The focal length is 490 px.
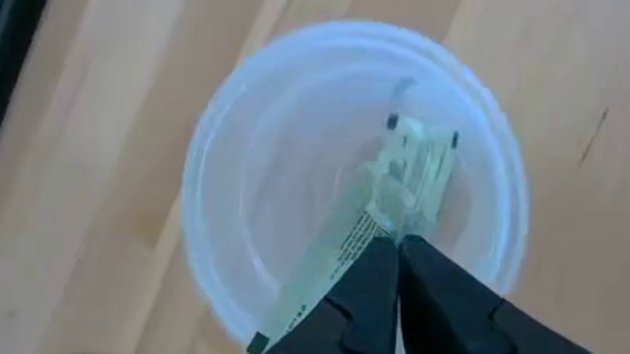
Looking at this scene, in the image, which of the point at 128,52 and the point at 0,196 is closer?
the point at 128,52

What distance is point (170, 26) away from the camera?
270mm

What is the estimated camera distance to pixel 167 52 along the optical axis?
0.887 ft

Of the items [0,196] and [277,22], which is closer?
[277,22]

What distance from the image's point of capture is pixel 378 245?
99 mm

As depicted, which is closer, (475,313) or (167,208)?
(475,313)

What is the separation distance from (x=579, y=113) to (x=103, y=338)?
0.874 ft

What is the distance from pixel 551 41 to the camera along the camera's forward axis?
0.648 feet

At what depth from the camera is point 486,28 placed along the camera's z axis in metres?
0.208

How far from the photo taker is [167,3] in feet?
0.891

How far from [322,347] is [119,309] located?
0.810 ft

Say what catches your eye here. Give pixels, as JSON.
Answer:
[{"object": "cup", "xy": [242, 154]}, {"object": "sachet", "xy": [333, 246]}]

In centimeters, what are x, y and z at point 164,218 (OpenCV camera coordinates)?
(-8.0, 2.2, 26.6)

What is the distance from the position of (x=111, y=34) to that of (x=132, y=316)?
160mm

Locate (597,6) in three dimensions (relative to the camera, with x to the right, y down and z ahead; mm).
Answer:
(114, -68, 192)

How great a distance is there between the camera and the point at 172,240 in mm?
264

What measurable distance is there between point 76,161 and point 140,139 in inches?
1.88

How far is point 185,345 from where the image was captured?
0.258 metres
